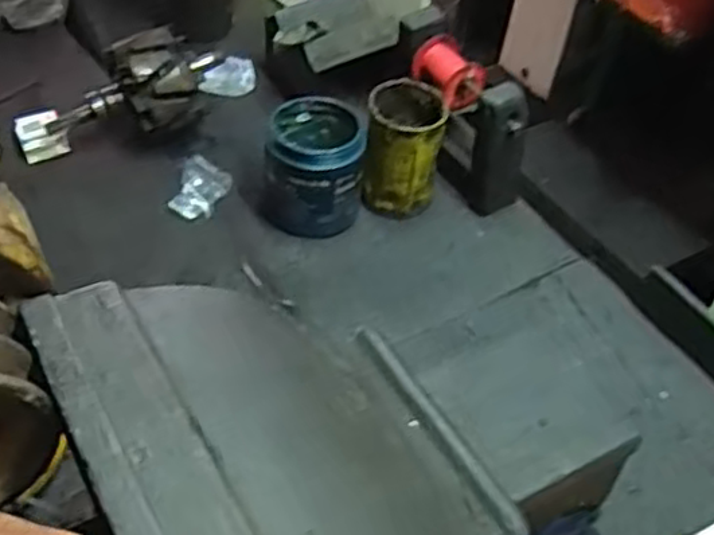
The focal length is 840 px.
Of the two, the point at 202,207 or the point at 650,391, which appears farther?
the point at 202,207

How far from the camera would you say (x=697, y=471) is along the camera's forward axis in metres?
0.685

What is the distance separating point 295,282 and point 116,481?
464 mm

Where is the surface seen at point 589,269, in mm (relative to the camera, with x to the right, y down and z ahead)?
(226, 2, 826)

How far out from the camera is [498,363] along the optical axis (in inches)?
21.39

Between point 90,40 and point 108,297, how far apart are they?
2.682ft

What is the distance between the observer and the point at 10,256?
36.3 cm

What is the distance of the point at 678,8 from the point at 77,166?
0.666m

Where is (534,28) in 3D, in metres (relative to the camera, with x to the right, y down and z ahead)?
(0.294, -0.396, 1.406)

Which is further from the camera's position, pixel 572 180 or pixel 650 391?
pixel 572 180

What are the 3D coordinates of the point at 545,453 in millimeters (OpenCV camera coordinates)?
(110, 108, 494)

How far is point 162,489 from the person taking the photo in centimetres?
32.2

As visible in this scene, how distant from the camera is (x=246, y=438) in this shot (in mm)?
357

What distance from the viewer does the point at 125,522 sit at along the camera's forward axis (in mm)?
308

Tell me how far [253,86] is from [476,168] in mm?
324

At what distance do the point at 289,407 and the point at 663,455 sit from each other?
426mm

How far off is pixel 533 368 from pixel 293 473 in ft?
0.767

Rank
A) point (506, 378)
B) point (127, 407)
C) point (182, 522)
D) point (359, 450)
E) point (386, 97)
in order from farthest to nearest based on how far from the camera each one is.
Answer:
point (386, 97) > point (506, 378) > point (359, 450) > point (127, 407) > point (182, 522)

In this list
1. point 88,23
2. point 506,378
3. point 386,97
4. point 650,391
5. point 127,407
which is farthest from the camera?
point 88,23

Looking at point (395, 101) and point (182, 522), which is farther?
point (395, 101)

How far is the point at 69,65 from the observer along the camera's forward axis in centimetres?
98.8

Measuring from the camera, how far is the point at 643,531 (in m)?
0.638

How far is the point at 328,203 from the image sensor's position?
2.603ft
